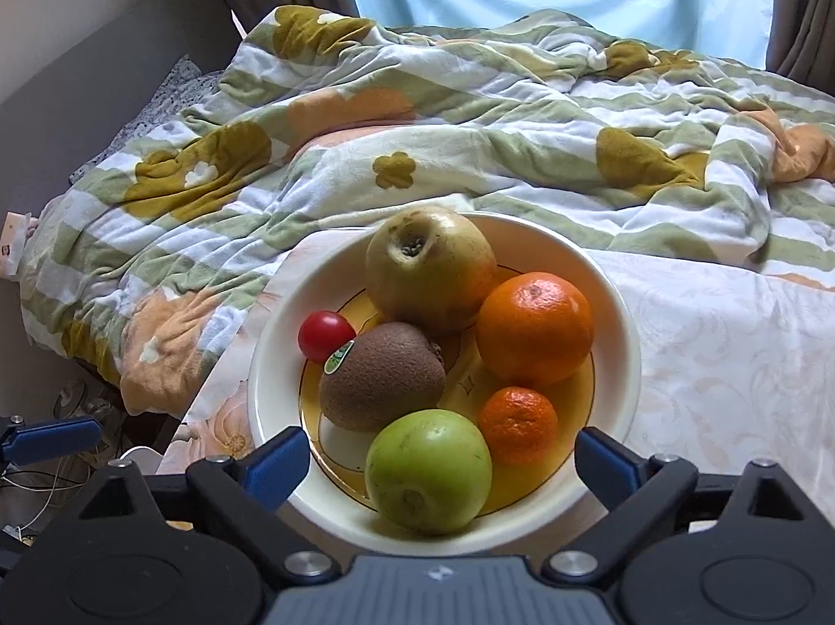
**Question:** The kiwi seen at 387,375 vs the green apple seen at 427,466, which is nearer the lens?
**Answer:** The green apple.

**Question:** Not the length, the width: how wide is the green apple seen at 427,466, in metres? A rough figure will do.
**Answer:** 0.05 metres.

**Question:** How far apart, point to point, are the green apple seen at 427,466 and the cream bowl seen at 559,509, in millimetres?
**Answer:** 54 millimetres.

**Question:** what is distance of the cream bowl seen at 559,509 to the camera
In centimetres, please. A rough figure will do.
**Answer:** 16 centimetres.

